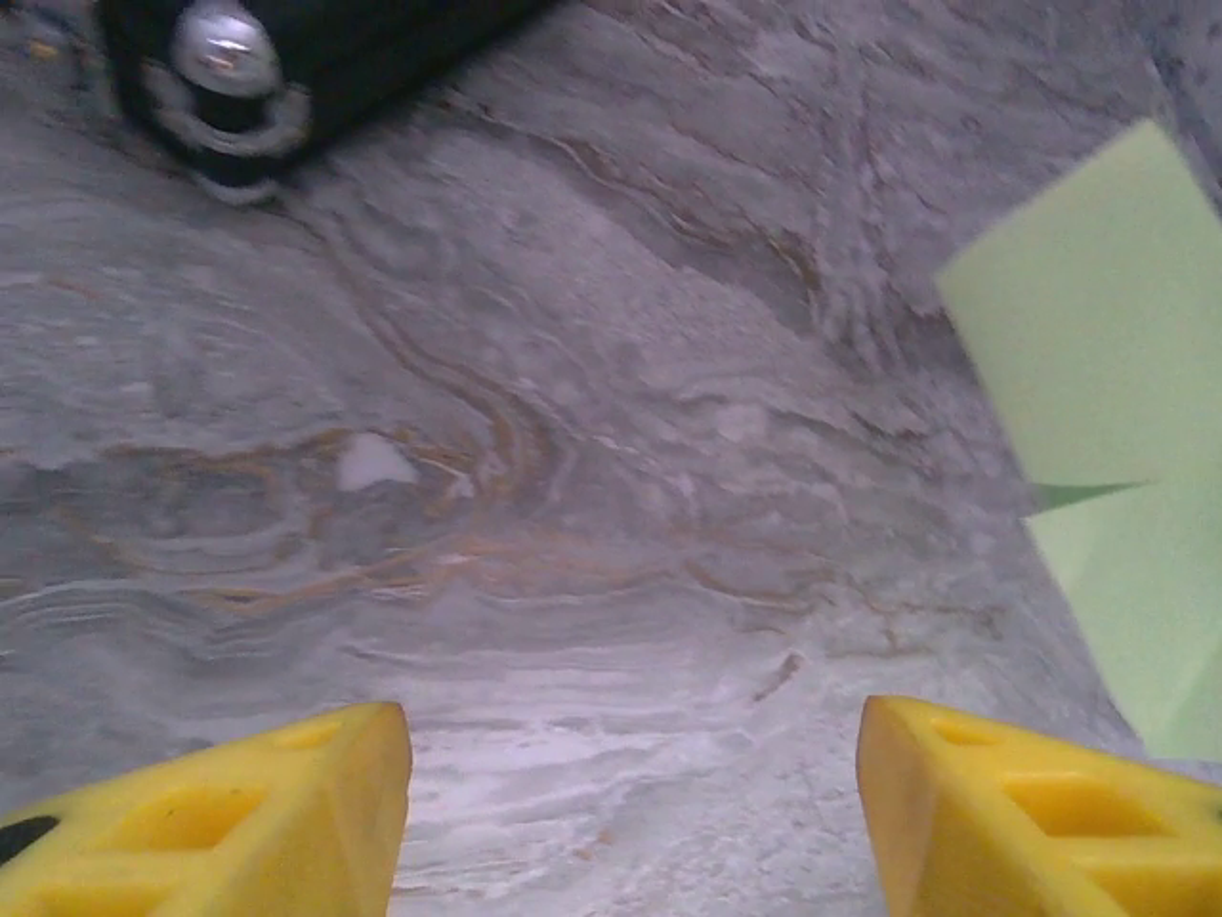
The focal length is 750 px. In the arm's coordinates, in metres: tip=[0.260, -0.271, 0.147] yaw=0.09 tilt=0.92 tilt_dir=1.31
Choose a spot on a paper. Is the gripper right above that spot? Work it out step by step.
Paper: pixel (1083, 304)
Spot straight below the gripper: (435, 759)
Error right in the picture ≈ 0.179 m
Error up in the picture ≈ 0.137 m
Picture right, in the arm's axes = (cos(yaw), sin(yaw)) = (cos(0.09), sin(0.09)) = (0.996, 0.090)
Picture up, in the arm's axes = (-sin(yaw), cos(yaw)) = (-0.090, 0.996)
Move = error right · picture right + error up · picture up = 0.179 · (0.996, 0.090) + 0.137 · (-0.090, 0.996) = (0.166, 0.153) m
New position = tip + move = (0.260, -0.271) + (0.166, 0.153) = (0.426, -0.118) m
Distance to move = √(0.166² + 0.153²) = 0.226 m
Lined up (within 0.02 m)? 0.226 ≥ 0.02, so no
